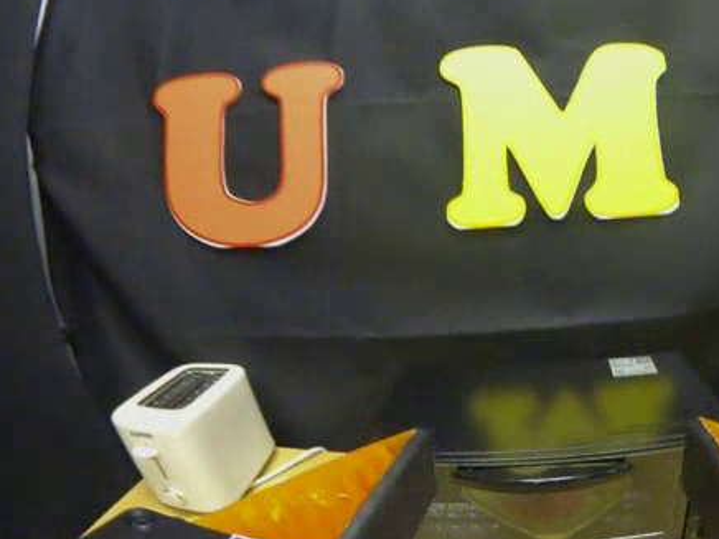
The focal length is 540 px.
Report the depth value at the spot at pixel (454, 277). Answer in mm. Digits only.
713

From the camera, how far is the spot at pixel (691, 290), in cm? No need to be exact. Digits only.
63

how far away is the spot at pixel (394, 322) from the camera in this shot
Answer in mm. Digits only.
736

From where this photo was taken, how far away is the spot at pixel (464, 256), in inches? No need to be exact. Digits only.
28

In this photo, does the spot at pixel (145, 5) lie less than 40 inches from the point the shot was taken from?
yes

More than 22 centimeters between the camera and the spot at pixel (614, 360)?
yes

